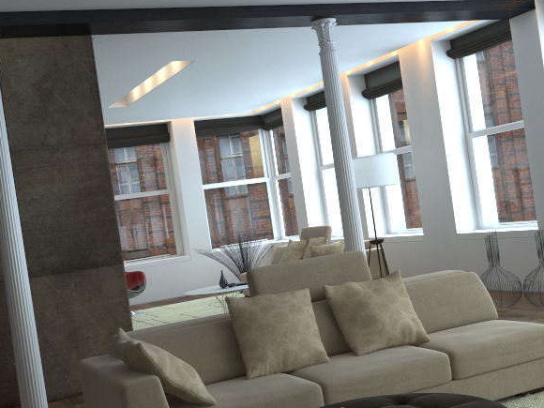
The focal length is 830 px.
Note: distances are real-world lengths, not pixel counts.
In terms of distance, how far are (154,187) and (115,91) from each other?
4.16m

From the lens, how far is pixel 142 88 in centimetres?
1108

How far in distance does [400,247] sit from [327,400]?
23.2 feet

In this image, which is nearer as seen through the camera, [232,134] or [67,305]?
[67,305]

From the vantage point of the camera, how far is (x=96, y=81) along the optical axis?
689cm

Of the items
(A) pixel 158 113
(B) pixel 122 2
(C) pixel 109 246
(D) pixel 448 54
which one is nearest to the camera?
(B) pixel 122 2

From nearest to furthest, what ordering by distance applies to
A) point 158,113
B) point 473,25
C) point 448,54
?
1. point 473,25
2. point 448,54
3. point 158,113

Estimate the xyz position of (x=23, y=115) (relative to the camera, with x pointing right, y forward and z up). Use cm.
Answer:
(-197, 664, 70)

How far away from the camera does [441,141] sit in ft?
32.8

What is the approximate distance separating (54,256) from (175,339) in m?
2.49

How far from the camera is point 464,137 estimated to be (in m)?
10.1

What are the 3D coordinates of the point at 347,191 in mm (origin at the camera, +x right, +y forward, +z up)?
(678, 7460, 109)

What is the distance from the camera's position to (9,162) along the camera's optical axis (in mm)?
6314

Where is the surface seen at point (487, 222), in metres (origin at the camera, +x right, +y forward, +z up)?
(2.57, 9.92, -0.22)

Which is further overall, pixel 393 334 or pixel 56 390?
pixel 56 390

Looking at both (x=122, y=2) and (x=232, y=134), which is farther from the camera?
(x=232, y=134)

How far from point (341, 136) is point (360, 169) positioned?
85.3 inches

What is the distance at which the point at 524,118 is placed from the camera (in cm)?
865

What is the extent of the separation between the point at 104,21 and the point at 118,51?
5.26 feet

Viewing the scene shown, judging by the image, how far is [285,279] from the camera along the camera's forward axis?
490 cm

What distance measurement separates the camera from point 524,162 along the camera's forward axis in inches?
363

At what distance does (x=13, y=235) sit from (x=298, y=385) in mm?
3015

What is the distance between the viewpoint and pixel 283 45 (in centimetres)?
896
